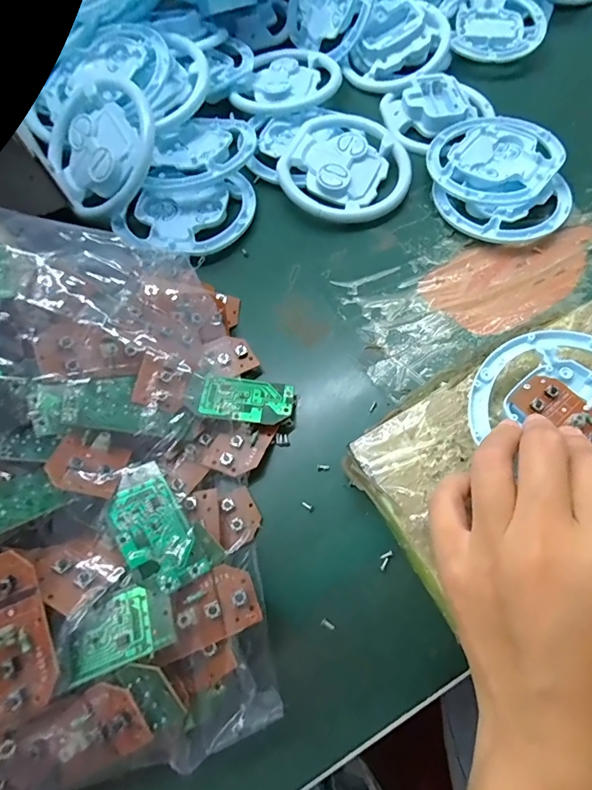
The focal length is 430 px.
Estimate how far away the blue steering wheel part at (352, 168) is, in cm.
34.1
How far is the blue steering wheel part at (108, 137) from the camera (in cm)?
32.1
